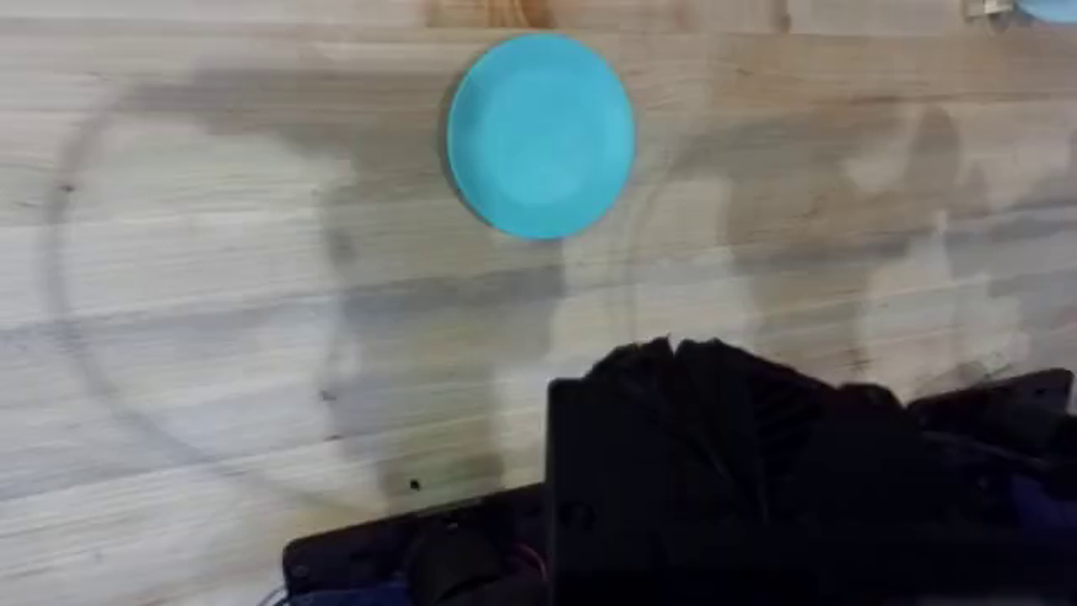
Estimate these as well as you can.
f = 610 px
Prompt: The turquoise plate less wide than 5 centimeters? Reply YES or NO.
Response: NO

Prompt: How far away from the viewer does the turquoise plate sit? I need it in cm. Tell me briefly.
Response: Maybe 35.6 centimeters.

